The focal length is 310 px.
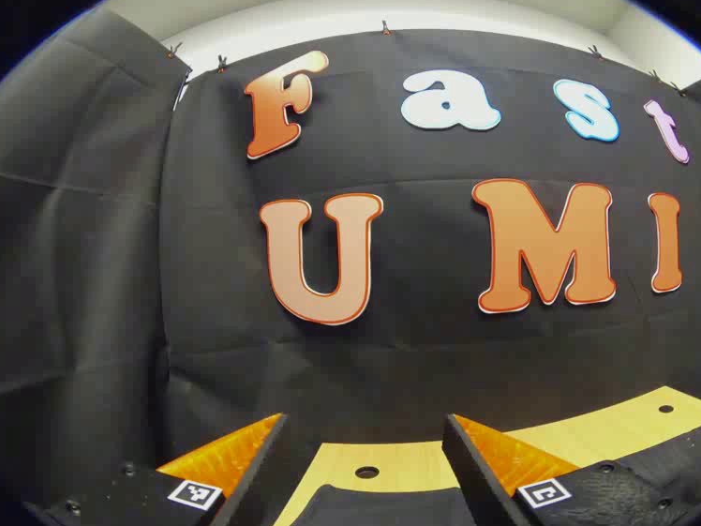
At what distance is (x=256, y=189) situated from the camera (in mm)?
731

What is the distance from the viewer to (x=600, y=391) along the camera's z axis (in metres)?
0.511

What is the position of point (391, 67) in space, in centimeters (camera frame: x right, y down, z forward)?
(9.9, -60.3, 63.9)

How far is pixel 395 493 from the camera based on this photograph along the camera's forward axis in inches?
16.72

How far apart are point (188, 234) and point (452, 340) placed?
720mm

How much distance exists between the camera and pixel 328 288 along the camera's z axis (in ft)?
2.204

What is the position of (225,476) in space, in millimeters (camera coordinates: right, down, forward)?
(-46, 83, 72)

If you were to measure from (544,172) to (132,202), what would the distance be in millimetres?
1021

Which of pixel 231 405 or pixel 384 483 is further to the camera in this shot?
pixel 231 405

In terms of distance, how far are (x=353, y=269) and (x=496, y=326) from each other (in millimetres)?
338

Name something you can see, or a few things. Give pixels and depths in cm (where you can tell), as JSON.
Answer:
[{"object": "cloth", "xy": [689, 458]}, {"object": "light wooden table", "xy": [412, 462], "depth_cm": 54.4}]

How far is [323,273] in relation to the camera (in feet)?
2.209

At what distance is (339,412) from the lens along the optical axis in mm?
671

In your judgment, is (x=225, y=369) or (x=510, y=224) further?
(x=225, y=369)

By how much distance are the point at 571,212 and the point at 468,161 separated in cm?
25.8

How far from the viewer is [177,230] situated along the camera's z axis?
720 mm

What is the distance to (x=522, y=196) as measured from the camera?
0.536 meters
